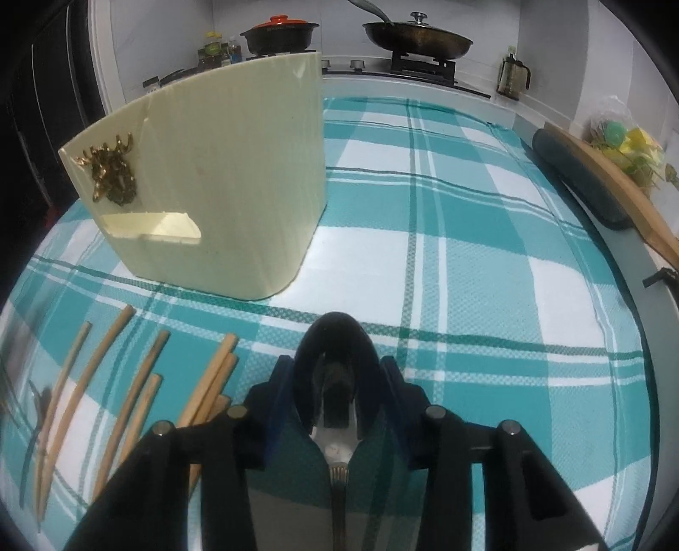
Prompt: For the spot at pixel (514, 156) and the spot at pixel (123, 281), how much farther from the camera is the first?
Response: 14.1 centimeters

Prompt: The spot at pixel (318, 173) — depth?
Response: 16.8 centimeters

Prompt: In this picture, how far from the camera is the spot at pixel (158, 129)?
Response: 6.5 centimeters

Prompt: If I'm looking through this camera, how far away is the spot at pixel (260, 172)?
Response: 9.7 centimeters

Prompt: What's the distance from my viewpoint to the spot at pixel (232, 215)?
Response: 10.2 centimeters

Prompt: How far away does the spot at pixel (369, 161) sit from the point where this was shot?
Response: 25.2 centimeters

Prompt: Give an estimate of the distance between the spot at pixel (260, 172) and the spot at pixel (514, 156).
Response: 42.3 centimeters

